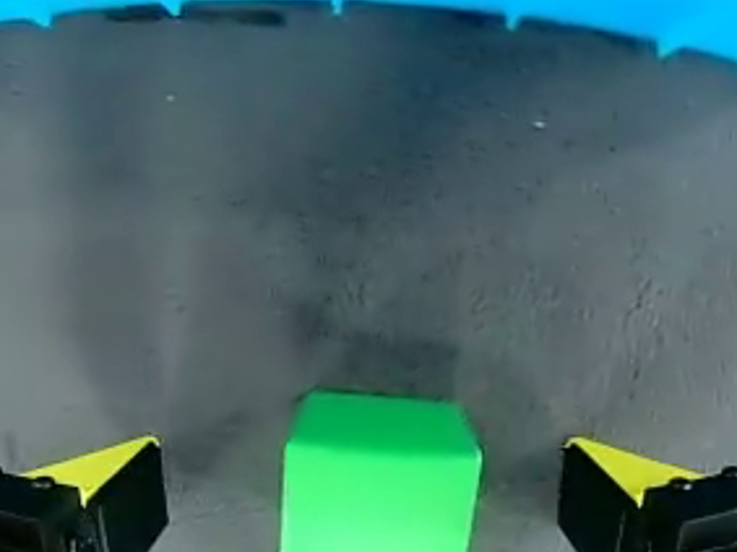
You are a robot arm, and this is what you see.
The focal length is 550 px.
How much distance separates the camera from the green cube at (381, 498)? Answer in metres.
0.078 m
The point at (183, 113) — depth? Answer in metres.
0.105 m
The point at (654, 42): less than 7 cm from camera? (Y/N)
N
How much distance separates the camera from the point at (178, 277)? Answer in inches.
4.2 in
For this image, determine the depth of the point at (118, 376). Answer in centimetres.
10.9 cm
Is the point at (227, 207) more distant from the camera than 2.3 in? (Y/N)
Y
